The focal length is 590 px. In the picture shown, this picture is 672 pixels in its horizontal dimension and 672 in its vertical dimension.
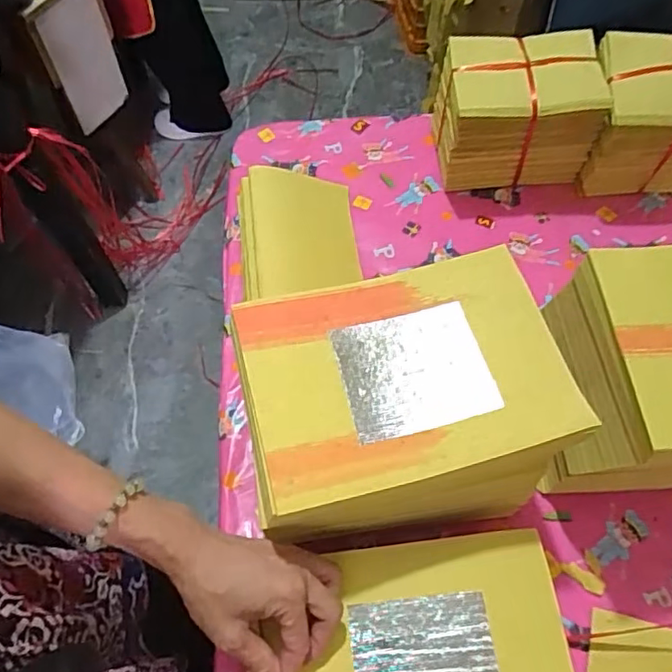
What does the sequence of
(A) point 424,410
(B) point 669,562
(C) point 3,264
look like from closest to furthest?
(A) point 424,410 → (B) point 669,562 → (C) point 3,264

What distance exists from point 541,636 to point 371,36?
1884 millimetres

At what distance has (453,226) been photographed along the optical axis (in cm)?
71.2

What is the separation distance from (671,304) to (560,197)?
32.3 cm

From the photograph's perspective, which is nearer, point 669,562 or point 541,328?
point 541,328

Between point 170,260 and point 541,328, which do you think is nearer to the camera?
point 541,328

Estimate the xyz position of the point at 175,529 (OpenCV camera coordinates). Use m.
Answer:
(-0.108, 0.130, 0.397)

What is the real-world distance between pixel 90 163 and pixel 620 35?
1.01 m

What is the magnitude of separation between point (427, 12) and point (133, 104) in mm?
885

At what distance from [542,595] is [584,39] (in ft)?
1.90

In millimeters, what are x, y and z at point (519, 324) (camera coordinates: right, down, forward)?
(140, -9, 452)

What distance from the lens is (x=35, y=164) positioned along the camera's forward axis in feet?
3.97

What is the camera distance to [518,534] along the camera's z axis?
48.2 cm

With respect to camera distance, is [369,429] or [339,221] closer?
[369,429]

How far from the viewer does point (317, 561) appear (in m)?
0.44

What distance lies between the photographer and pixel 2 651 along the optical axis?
14.19 inches

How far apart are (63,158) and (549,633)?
121.2cm

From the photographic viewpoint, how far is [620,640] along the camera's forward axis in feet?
1.63

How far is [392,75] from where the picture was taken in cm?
185.8

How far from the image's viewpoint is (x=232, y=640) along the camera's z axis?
0.39 meters

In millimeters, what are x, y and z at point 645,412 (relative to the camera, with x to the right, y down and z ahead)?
(208, 52, 399)

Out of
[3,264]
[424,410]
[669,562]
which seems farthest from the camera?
[3,264]

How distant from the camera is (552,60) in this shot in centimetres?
64.0
